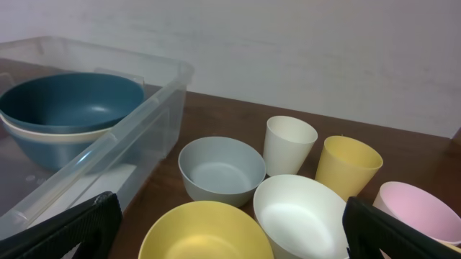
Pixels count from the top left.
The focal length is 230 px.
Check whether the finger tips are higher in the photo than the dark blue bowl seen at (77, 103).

no

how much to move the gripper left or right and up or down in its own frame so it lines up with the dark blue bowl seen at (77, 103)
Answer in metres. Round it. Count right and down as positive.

(-0.24, +0.05)

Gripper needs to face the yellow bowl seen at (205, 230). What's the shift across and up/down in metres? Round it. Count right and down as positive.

(-0.03, +0.14)

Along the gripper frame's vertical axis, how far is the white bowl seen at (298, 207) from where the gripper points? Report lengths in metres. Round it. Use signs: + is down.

+0.16

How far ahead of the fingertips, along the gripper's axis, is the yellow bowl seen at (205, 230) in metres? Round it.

0.12

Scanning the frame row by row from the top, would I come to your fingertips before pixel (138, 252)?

yes

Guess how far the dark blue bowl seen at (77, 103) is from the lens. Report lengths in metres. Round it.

0.37

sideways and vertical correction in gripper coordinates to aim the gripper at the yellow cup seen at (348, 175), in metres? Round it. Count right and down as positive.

(+0.15, +0.11)

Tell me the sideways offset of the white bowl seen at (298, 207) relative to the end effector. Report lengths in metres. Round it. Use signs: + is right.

+0.09

